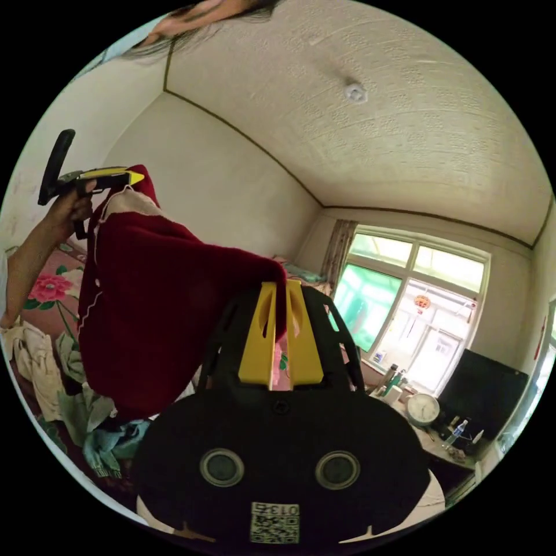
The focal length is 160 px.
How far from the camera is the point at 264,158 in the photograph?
206.9 cm

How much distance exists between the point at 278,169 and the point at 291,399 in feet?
9.402

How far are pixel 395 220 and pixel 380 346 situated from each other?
1.691 m

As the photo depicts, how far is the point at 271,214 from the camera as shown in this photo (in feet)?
8.044

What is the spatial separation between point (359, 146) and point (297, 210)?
155.1cm

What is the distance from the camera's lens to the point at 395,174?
1280mm

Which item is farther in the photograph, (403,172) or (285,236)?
(285,236)

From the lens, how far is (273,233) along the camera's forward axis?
2.563 meters

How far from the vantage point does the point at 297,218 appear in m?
2.720

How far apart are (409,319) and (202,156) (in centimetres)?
337.4

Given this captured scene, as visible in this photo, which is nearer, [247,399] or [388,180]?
[247,399]

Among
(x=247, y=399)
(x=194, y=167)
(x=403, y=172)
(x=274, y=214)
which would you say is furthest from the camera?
(x=274, y=214)

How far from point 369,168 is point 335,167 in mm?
467

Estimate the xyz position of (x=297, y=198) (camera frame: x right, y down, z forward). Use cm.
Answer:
(32.2, -145.1, 259.3)

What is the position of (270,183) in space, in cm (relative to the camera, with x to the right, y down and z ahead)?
(-13.8, -154.8, 225.8)

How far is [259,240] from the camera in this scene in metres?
2.475

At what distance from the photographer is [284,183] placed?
237.8cm

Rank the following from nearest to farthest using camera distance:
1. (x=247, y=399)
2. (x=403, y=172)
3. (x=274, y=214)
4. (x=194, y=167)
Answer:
(x=247, y=399) → (x=403, y=172) → (x=194, y=167) → (x=274, y=214)

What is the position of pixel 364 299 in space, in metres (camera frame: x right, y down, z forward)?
(1.191, 0.246, 2.067)

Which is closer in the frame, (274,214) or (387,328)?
(387,328)

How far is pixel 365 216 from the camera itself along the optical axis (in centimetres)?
217.5

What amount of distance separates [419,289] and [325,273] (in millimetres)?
1368

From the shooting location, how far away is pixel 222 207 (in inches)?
79.38
